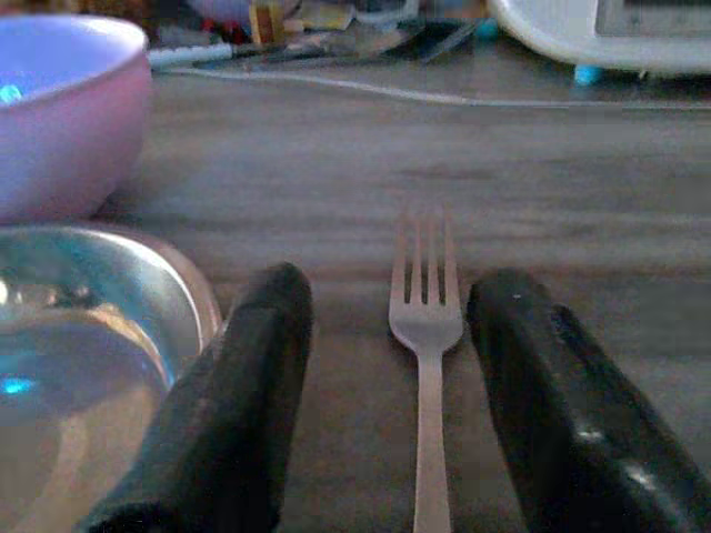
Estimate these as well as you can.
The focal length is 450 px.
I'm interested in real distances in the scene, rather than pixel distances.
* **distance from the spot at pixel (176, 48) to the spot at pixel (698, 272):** 37 cm
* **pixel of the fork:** (424, 334)
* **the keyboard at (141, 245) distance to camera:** No keyboard visible
